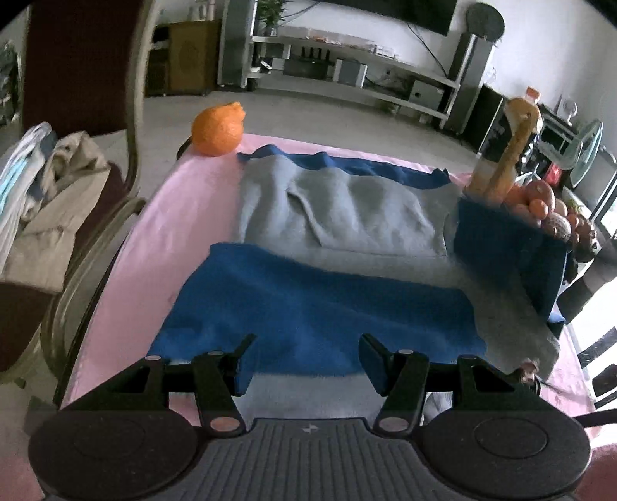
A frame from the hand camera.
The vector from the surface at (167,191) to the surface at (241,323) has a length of 0.27 metres.
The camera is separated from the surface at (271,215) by 0.37 metres.
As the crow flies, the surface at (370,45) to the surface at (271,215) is 2.16 metres.
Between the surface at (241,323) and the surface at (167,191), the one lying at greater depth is the surface at (167,191).
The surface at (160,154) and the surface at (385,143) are 1.28 metres apart.
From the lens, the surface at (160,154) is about 1.21 metres away.
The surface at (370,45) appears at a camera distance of 1.78 metres.
